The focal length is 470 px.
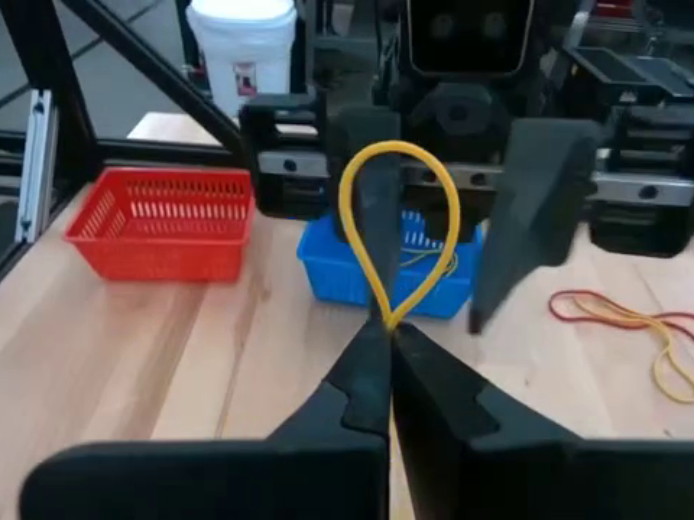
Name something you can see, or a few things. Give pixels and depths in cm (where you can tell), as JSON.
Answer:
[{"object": "blue basket", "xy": [328, 275], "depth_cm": 38.5}, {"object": "yellow rubber band", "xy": [399, 230]}]

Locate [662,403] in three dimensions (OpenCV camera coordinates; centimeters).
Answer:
(24.5, 11.1, 36.0)

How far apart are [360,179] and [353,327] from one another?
0.25 m

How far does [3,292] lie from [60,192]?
138mm

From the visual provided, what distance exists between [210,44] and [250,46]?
0.18m

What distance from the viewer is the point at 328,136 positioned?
17.8cm

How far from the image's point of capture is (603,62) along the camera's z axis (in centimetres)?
206.0

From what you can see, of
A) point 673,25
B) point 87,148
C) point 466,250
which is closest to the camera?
point 466,250

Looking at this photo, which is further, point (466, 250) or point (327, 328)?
point (466, 250)

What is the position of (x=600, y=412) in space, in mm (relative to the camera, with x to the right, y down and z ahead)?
(191, 115, 352)

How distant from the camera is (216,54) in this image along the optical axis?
6.589 feet

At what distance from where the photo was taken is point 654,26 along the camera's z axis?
3146 mm

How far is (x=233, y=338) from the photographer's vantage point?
0.38 meters

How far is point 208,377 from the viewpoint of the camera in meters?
0.35

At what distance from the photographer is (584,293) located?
44.7cm

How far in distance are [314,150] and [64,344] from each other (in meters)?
0.29

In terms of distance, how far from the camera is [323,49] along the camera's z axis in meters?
2.81

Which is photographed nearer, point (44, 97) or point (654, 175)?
point (654, 175)
